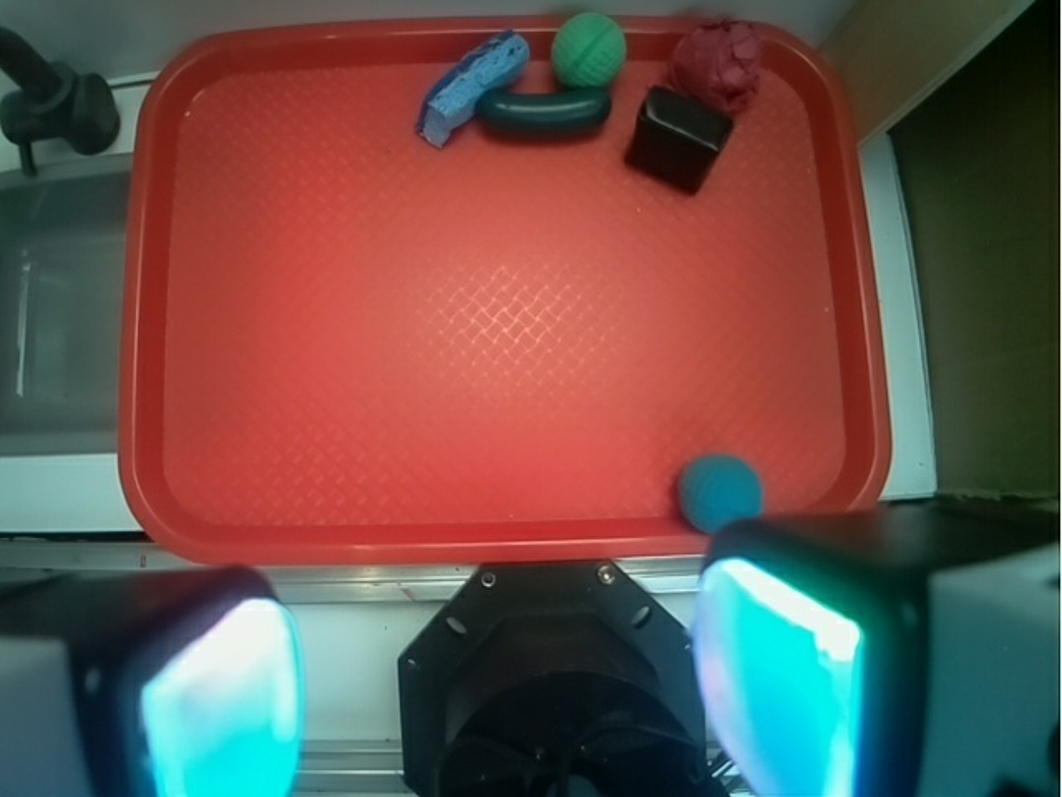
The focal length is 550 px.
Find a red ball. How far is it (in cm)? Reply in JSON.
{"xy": [717, 62], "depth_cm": 27.6}
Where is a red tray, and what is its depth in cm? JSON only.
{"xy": [500, 517], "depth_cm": 28.8}
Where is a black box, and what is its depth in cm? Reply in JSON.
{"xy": [679, 140], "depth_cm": 26.8}
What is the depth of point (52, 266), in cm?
30.5
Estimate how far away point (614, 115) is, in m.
0.307
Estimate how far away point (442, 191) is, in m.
0.301
